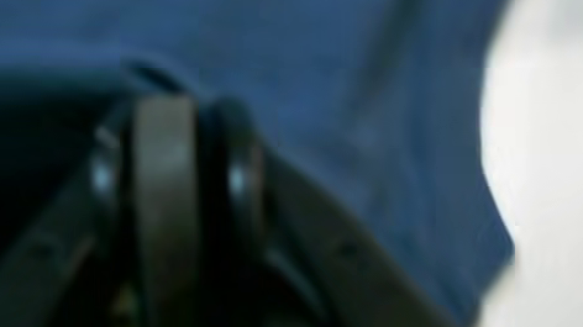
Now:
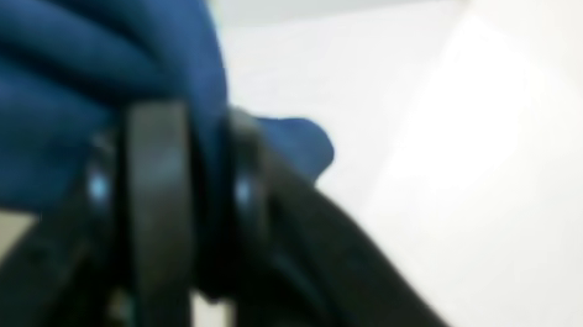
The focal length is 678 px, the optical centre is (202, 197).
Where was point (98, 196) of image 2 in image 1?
on the gripper
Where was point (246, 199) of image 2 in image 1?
on the gripper
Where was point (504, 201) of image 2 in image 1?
out of view
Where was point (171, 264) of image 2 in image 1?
on the gripper
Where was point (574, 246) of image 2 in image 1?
out of view
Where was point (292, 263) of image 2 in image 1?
on the gripper
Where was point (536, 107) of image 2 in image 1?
out of view
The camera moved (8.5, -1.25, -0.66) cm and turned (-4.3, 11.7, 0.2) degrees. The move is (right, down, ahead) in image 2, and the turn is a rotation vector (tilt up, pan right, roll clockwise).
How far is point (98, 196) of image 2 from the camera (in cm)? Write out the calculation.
In image 1: it moves with the camera, so can't triangulate
Depth ≈ 9.4 cm
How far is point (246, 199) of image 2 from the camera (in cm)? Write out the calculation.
In image 1: it moves with the camera, so can't triangulate
Depth ≈ 9.4 cm
